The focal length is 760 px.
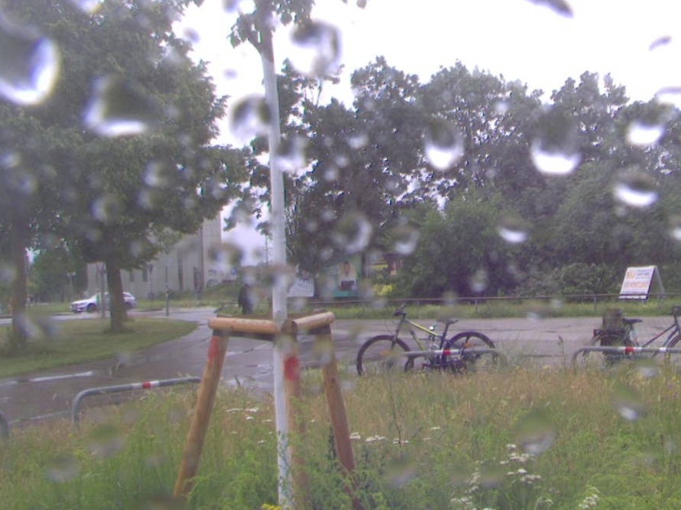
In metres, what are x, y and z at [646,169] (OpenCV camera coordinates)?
(18.40, -5.06, 43.67)

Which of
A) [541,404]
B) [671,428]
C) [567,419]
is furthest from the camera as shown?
[541,404]

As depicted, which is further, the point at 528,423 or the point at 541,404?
the point at 541,404

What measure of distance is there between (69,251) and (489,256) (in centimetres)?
2169

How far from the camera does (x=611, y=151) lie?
43574 millimetres

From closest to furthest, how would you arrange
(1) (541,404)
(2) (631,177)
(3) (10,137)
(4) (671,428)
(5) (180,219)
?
1. (4) (671,428)
2. (1) (541,404)
3. (3) (10,137)
4. (5) (180,219)
5. (2) (631,177)

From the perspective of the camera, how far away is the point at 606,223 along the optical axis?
39.8m

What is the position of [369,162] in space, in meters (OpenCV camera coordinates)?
(2.02, -5.83, 50.51)

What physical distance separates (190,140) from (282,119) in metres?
24.0

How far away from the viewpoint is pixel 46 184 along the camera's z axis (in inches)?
820

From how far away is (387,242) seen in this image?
148 feet

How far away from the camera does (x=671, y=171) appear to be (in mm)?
43513

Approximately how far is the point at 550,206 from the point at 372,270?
12277 mm

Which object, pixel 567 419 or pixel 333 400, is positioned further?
pixel 567 419

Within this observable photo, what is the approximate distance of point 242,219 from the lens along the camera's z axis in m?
50.4

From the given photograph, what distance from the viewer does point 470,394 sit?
747 cm

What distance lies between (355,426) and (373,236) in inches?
1687

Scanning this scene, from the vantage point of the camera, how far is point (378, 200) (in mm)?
49086

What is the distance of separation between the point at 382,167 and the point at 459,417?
49543 mm

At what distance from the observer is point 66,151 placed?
1691 centimetres

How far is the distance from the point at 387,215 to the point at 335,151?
5.44 metres

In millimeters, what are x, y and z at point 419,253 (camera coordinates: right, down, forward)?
(4491, -79, 42463)

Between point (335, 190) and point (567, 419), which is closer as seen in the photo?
point (567, 419)
